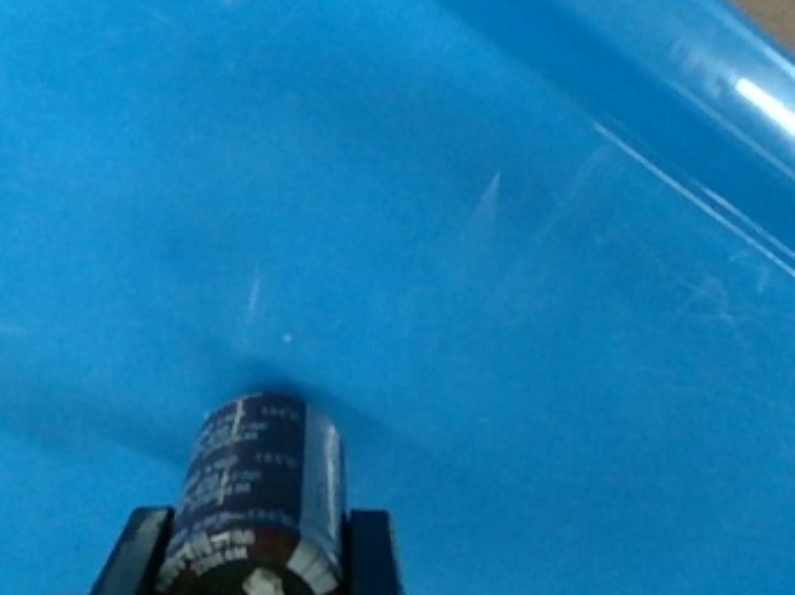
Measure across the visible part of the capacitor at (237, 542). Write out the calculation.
True size ~ 2.7 cm
Opposite edges: (168, 542), (340, 542)
Size in the image = 340 - 168 = 172 px
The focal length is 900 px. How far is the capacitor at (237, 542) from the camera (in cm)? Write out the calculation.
Depth = focal length * true size / size in the image = 900 * 2.7 / 172 = 14.1 cm
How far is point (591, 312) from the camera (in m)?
0.178
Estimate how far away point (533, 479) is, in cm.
19.2
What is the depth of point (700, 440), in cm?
18.8
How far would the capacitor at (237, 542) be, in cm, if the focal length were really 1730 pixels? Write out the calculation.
Depth = focal length * true size / size in the image = 1730 * 2.7 / 172 = 27.2 cm
